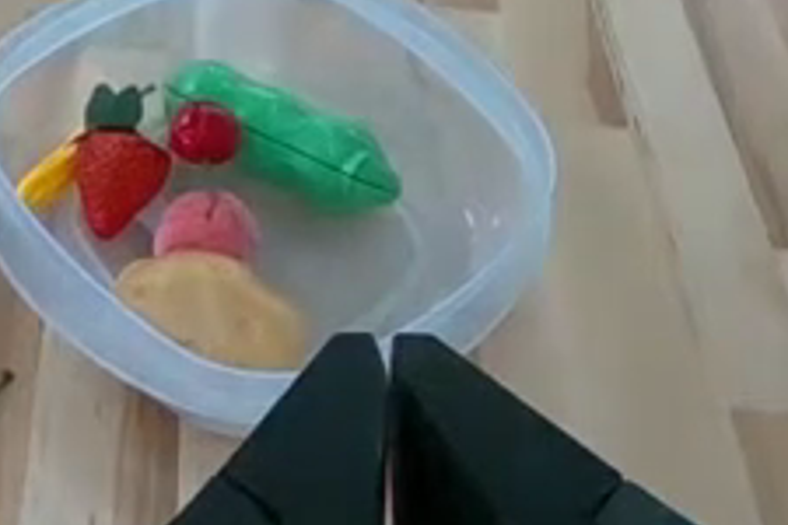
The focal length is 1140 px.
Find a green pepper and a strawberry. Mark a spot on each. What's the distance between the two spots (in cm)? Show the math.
Green pepper: at (309, 148), depth ≈ 38.4 cm
Strawberry: at (124, 169), depth ≈ 36.4 cm
Offset across the image ≈ 6.0 cm
Depth offset = 38.4 − 36.4 = 2.0 cm
Total distance = √(offset across the image² + depth offset²) = √(6.0² + 2.0²) = 6.3 cm
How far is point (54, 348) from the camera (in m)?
0.35
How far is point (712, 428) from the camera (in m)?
0.37
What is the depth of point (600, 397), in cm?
37.4
